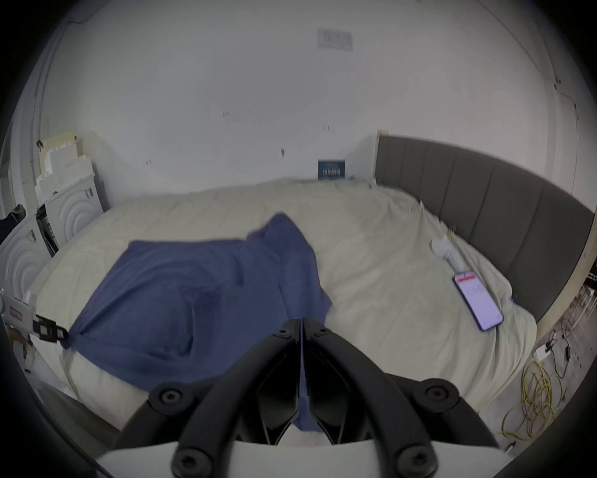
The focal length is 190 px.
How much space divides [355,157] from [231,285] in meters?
1.106

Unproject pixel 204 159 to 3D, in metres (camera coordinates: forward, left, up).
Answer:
(1.035, 0.614, 0.511)

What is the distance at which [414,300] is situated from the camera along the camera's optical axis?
316 millimetres

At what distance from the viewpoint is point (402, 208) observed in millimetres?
631

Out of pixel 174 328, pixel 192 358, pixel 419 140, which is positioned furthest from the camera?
pixel 419 140

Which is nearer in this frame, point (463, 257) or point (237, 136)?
point (463, 257)

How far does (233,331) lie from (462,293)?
0.486m

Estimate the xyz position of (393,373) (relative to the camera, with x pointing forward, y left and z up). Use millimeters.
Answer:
(208, -143, -204)

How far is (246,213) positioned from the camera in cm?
66.7

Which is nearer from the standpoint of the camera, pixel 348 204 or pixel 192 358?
pixel 192 358

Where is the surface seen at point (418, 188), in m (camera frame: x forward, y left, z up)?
(0.638, -0.492, 0.207)

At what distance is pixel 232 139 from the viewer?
99.4 centimetres

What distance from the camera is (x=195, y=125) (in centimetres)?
91.2

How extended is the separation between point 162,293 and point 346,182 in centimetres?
99.2

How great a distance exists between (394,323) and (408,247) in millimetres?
246

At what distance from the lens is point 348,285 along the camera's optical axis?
367mm

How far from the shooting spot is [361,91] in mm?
873

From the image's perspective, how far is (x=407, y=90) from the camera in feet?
2.750

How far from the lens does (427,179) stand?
1.891ft

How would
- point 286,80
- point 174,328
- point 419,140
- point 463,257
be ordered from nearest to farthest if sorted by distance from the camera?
point 174,328 < point 463,257 < point 419,140 < point 286,80

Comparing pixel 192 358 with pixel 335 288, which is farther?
pixel 335 288

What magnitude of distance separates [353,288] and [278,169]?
3.168ft

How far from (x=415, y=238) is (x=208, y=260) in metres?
0.575
